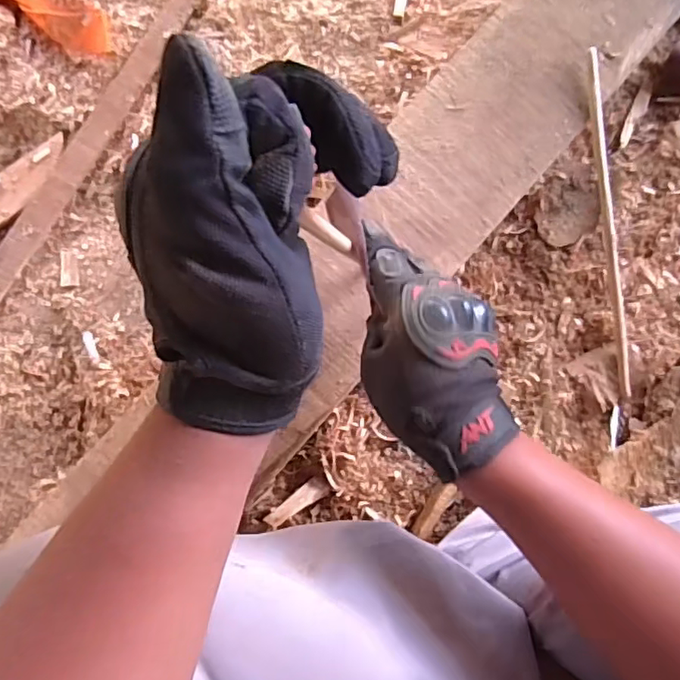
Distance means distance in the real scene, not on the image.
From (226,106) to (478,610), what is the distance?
0.354 metres

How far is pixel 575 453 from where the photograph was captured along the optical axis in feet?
1.679

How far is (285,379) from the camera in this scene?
0.786ft

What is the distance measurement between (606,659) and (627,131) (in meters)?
0.456

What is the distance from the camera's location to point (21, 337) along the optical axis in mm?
561

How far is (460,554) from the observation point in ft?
1.462

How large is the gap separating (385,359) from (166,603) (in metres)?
0.178

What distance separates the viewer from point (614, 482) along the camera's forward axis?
49.2 centimetres

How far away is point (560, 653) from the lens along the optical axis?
37.9cm

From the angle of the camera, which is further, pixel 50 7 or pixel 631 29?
pixel 50 7

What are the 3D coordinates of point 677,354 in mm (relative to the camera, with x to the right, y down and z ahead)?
(307, 14, 502)

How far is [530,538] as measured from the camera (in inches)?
13.01

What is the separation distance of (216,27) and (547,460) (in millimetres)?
498

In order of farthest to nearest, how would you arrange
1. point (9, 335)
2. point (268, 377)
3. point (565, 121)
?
point (9, 335) > point (565, 121) > point (268, 377)

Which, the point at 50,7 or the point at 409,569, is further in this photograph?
the point at 50,7

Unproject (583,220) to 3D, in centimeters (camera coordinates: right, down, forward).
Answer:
(22.4, -10.7, 52.3)

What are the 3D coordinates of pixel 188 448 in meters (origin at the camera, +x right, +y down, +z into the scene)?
(-0.059, 0.045, 0.242)

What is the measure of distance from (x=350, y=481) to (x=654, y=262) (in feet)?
1.121

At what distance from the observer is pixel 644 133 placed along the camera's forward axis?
1.767 feet

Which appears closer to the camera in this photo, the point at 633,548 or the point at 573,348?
the point at 633,548

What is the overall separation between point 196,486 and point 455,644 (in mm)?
229

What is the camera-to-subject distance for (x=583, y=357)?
20.28 inches

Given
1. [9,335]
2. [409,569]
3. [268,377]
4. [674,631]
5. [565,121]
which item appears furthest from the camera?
[9,335]
